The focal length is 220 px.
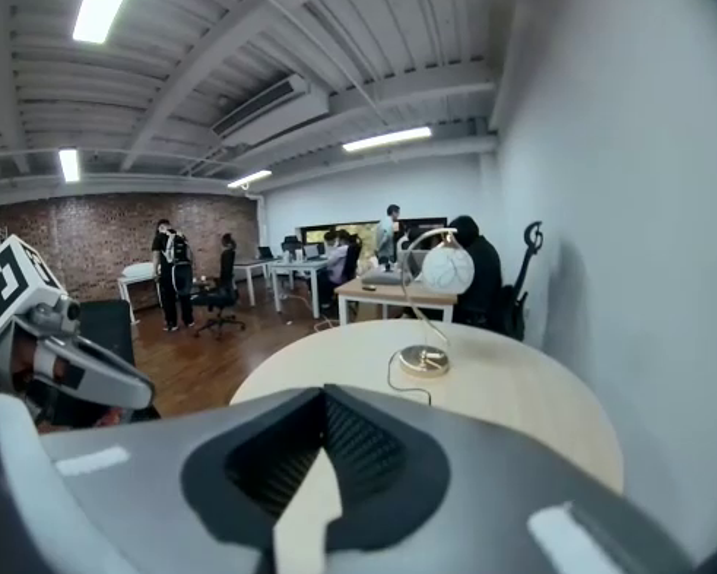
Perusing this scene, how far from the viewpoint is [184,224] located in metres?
3.67

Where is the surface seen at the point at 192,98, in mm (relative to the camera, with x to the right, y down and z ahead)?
(-1816, -2202, 1590)

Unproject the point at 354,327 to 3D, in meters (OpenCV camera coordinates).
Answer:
(-0.017, 0.175, 0.938)

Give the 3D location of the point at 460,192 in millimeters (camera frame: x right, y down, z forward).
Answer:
(1812, -1616, 3585)

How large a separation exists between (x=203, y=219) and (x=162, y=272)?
7.898ft

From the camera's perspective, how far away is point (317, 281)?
288.1cm

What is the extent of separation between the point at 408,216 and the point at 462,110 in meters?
2.00

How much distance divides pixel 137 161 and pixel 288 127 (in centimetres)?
283.2

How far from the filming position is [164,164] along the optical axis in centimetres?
279.1

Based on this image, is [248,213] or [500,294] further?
[248,213]

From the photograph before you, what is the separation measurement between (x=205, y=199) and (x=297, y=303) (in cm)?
331.9

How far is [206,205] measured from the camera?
4.06 metres

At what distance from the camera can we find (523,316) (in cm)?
141.9

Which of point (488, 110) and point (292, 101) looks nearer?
point (292, 101)

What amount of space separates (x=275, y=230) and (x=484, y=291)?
4981 millimetres

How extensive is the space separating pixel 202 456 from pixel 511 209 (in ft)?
10.23

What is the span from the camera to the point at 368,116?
2.77 m

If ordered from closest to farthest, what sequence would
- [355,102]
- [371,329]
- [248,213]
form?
[371,329]
[355,102]
[248,213]

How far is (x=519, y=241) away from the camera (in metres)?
2.12

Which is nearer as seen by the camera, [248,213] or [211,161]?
[211,161]

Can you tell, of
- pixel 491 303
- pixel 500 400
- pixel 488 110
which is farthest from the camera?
pixel 488 110

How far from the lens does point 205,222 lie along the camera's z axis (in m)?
4.08

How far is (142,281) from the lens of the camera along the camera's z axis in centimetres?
294.7
